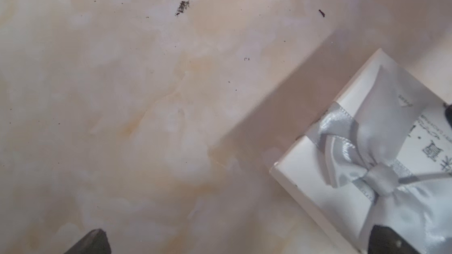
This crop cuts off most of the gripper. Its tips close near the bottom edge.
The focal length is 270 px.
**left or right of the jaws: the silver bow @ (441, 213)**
Right, I think.

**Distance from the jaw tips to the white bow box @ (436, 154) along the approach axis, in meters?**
0.031 meters.

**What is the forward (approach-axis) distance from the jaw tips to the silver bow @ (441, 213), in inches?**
Around 0.6 inches to go.

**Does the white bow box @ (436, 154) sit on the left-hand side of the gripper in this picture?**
No

